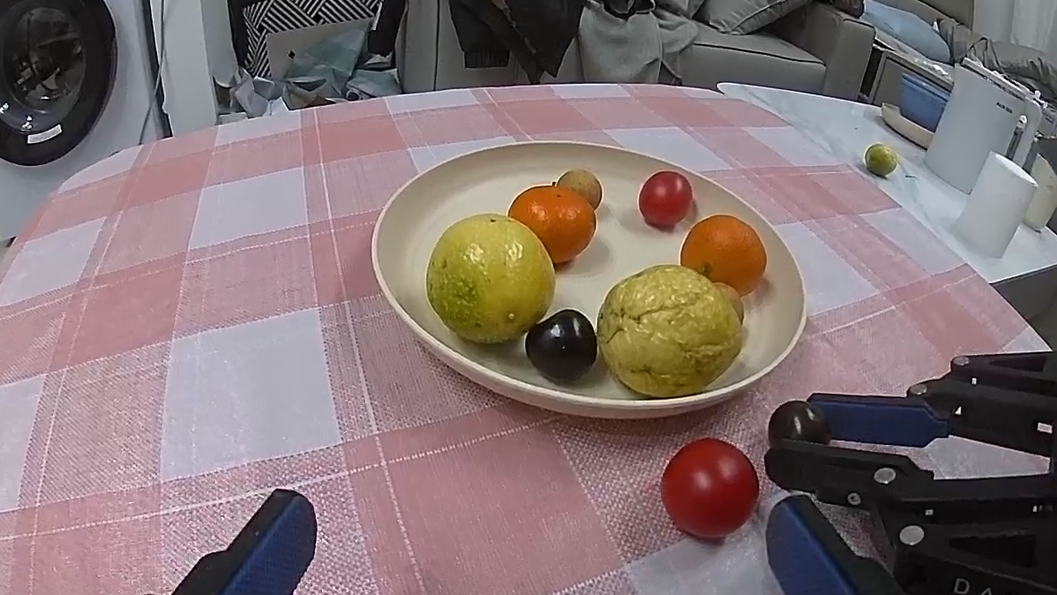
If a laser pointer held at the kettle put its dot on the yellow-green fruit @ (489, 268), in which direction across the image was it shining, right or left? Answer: Left.
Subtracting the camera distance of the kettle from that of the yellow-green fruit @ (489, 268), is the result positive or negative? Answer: Negative.
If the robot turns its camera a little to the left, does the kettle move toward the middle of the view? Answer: No.
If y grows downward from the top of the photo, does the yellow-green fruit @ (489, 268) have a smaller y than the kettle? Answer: No.
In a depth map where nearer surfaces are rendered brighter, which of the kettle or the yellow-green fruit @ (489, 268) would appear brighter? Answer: The yellow-green fruit.
